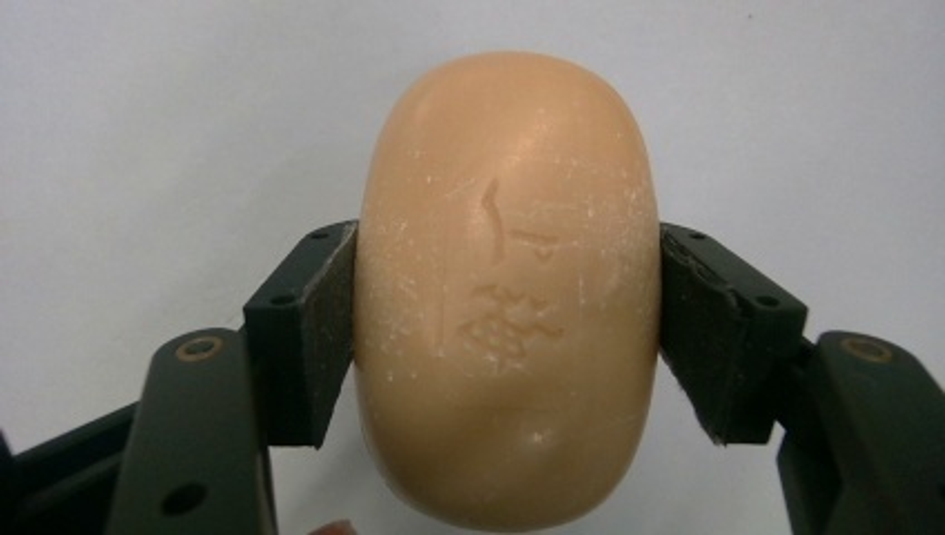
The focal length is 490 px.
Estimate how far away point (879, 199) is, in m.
0.161
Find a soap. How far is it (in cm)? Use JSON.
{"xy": [507, 266], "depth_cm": 7.6}
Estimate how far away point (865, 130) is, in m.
0.164
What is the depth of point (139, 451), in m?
0.052
